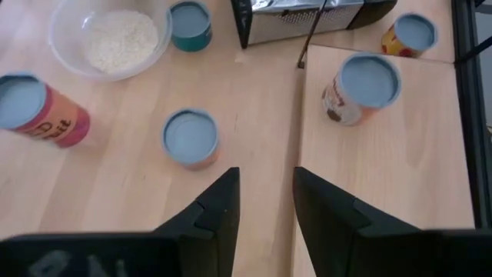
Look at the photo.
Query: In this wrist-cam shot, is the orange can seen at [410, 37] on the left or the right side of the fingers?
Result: For the orange can seen at [410, 37], it's right.
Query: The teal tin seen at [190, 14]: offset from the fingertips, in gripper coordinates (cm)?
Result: You'd move 9.1 cm left, 9.6 cm up and 29.9 cm forward.
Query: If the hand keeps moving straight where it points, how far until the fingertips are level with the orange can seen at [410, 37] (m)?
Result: About 0.292 m.
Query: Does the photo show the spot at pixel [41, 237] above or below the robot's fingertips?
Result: The spot at pixel [41, 237] appears below the robot's fingertips in the photo.
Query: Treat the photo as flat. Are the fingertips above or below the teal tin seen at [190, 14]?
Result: The fingertips appear below the teal tin seen at [190, 14] in the photo.
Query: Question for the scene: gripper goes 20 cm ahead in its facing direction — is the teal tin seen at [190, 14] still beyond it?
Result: yes
